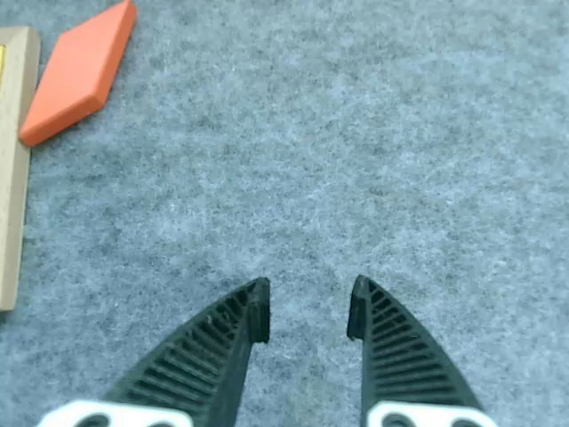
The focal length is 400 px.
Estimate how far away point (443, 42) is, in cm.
17.0
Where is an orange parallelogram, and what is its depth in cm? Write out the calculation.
Location: (81, 72)
Edge pixels: (49, 61), (112, 86)
Size in the image = √((112 − 49)² + (86 − 61)²) = 68 px
Actual size ≈ 2.7 cm
Distance = focal length × actual size ÷ size in the image = 400 × 2.7 ÷ 68 = 15.9 cm
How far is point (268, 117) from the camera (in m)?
0.165
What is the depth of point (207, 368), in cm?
9.3
